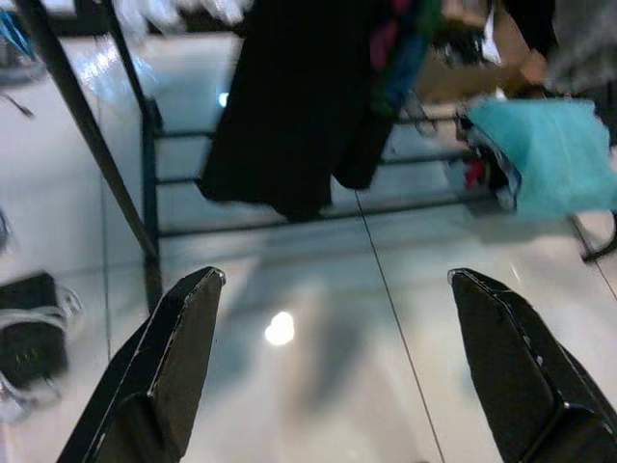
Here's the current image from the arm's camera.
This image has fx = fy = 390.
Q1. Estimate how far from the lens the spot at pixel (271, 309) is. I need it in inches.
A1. 31

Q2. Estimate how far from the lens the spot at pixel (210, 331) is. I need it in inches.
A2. 4

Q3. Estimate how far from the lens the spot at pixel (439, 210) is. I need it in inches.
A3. 35

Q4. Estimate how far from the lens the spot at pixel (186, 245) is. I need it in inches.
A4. 31

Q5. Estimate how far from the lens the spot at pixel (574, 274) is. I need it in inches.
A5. 34

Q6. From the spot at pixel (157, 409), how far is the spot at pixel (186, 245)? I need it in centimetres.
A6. 77

